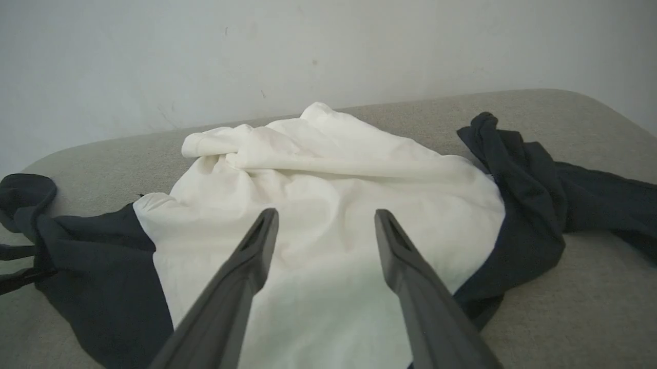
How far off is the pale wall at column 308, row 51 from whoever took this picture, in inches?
That's 19.0 in.

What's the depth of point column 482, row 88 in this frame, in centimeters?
It's about 49.5 cm away.

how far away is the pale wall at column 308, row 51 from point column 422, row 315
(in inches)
I'd say 20.0 in.

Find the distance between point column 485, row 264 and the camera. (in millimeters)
Its depth is about 168 mm.

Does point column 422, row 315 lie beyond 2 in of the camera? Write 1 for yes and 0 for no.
1

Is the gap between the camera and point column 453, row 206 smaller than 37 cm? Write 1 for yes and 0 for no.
1

